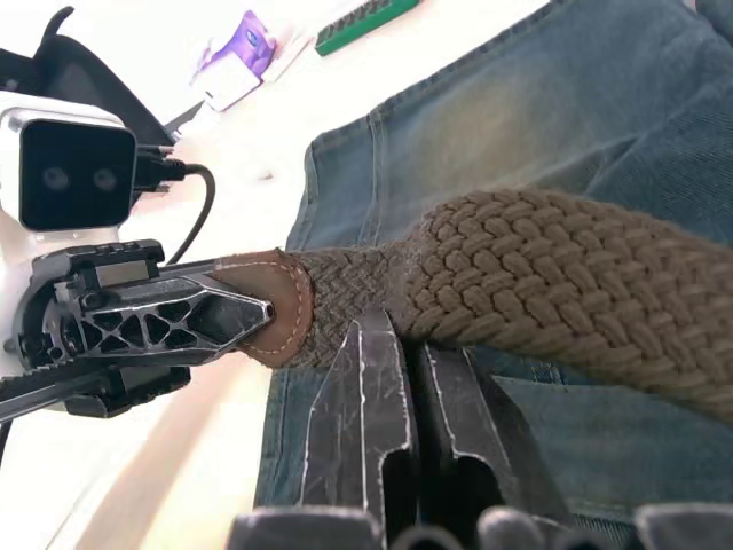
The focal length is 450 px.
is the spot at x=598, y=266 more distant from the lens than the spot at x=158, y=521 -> no
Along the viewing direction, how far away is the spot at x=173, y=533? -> about 9.7 in
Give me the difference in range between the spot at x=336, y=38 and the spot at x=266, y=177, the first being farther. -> about 2.9 in
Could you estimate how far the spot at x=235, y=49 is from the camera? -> about 23.1 in
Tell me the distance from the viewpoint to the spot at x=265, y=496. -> about 8.9 in
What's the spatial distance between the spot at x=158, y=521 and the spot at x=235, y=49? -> about 21.6 in
